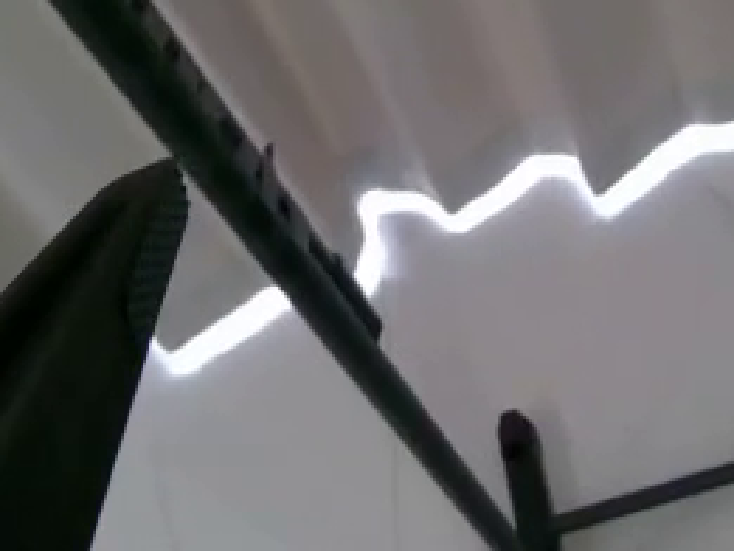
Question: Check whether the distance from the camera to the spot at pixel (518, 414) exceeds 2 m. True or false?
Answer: False.

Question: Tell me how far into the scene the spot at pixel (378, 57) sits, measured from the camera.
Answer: 0.895 m.

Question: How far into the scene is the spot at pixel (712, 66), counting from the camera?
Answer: 0.915 m.

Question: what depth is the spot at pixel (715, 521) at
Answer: 0.830 m.

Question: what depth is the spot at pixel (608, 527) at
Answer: 0.867 m.

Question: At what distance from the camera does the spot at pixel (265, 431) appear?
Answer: 1.076 m.

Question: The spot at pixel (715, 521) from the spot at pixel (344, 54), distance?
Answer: 0.564 m.

